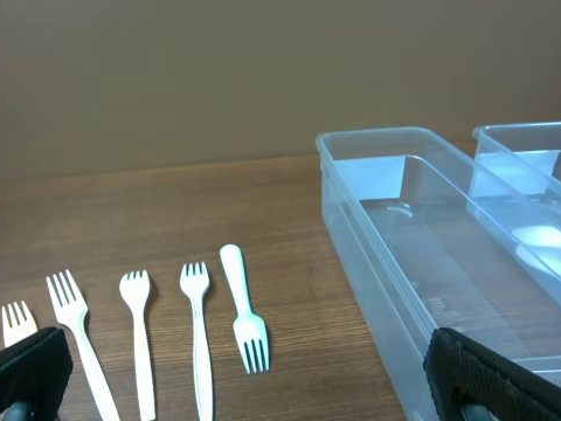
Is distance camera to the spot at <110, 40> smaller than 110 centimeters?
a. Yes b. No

a. Yes

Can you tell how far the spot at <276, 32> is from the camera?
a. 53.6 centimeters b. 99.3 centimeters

a. 53.6 centimeters

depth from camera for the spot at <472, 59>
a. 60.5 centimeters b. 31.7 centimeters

a. 60.5 centimeters

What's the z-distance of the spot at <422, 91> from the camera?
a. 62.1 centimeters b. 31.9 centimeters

a. 62.1 centimeters

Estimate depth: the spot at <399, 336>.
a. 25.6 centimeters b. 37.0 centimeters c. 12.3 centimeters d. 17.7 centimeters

a. 25.6 centimeters

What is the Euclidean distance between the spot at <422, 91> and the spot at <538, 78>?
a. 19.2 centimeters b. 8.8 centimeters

a. 19.2 centimeters

